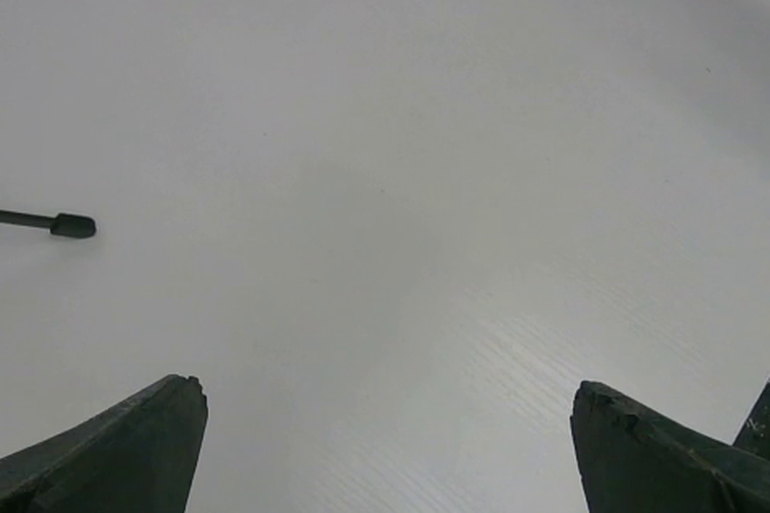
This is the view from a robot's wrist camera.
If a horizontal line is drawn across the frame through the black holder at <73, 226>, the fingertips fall below it.
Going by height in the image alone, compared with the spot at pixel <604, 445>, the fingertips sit higher.
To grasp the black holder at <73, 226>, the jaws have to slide left.
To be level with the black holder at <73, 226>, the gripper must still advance 0.179 metres.
